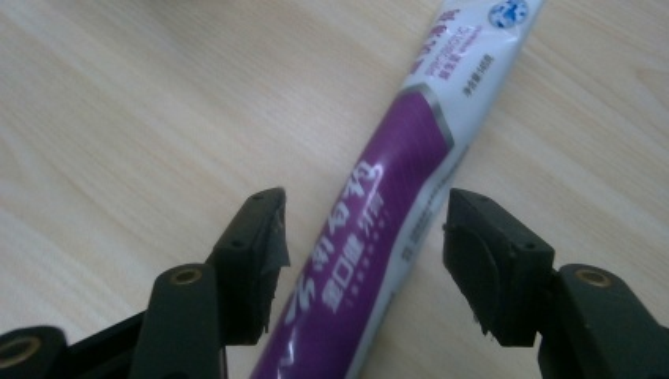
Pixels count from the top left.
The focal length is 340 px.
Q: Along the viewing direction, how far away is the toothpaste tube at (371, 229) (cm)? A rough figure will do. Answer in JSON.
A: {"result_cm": 11}
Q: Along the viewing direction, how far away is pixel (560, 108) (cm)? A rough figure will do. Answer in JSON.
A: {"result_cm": 14}
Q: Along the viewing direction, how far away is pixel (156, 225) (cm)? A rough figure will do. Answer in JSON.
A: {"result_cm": 13}
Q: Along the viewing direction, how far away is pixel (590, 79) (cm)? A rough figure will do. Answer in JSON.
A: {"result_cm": 14}
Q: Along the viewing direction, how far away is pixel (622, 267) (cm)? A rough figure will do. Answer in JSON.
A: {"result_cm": 13}
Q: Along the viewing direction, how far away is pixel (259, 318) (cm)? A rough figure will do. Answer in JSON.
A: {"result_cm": 7}
